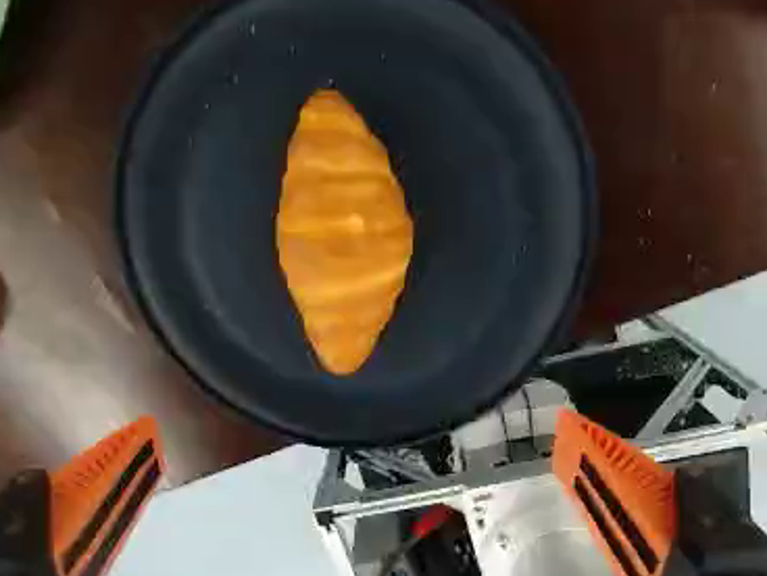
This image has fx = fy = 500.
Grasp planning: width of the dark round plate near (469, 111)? 23.3 cm
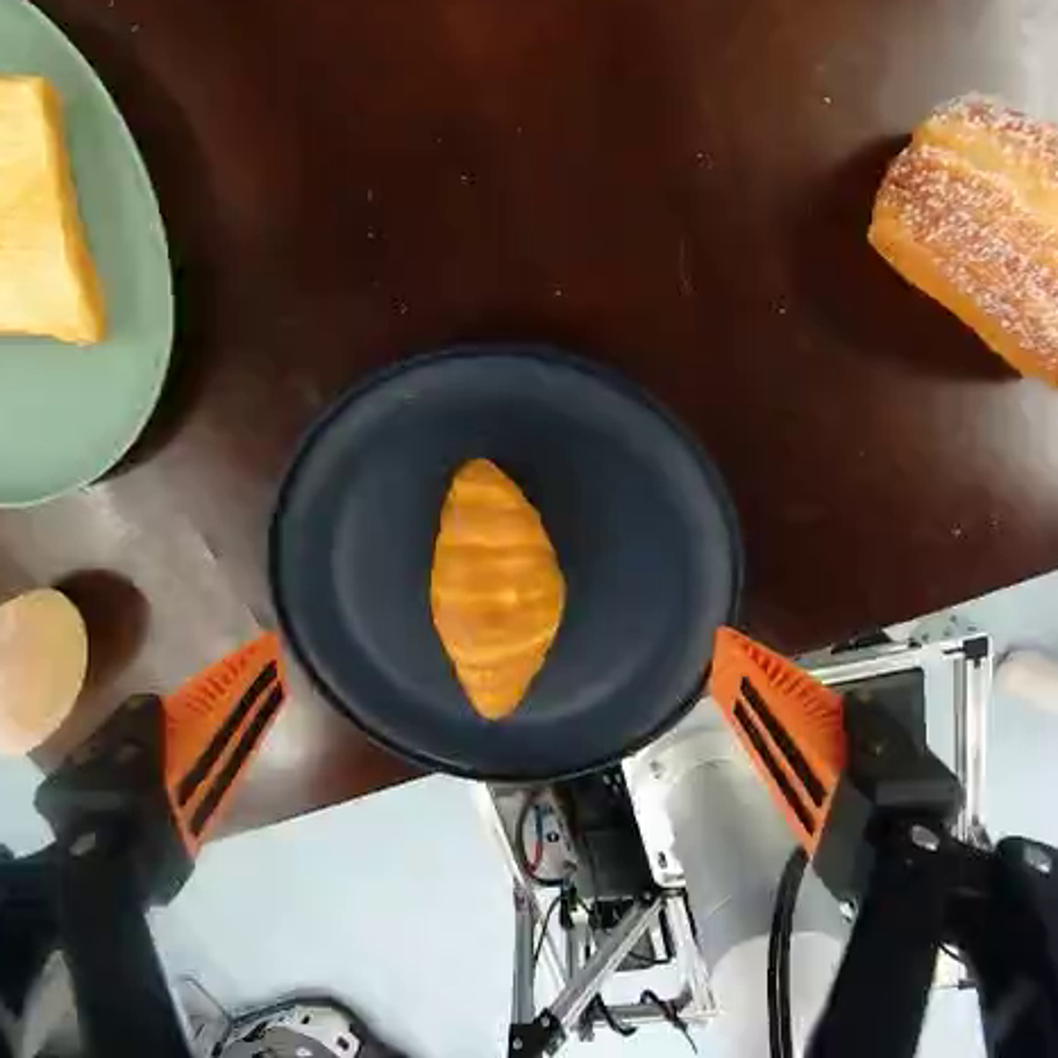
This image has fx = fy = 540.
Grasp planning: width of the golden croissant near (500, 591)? 6.3 cm
